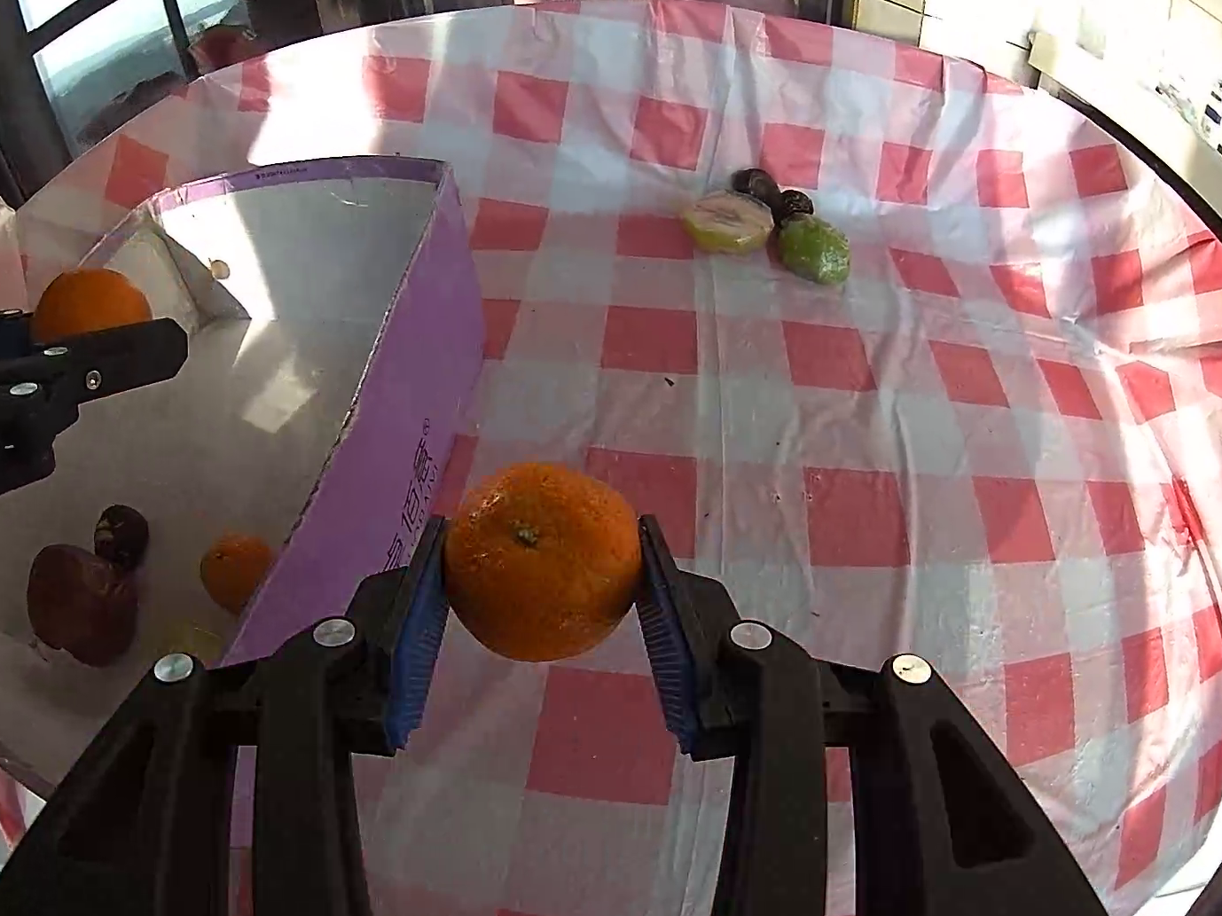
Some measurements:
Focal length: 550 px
If y increases upward from the bottom of the image, is the y of the small orange at (540, 543) minus the y of the green fruit at (811, 246) positive or negative? Negative.
Suppose the green fruit at (811, 246) was accidentally set down in the small orange at (540, 543)'s spot. To return it, should it go left or right in this view? Right.
In a left-right flipped copy of this picture, which side would the green fruit at (811, 246) be on relative to the small orange at (540, 543), right or left? Left.
Would the green fruit at (811, 246) need a longer hook than the small orange at (540, 543) to pull it in to the camera? Yes.
If the true camera distance of the small orange at (540, 543) were mistakenly recorded as the distance of the green fruit at (811, 246), would the recorded value for the green fruit at (811, 246) be too low or too high? Too low.
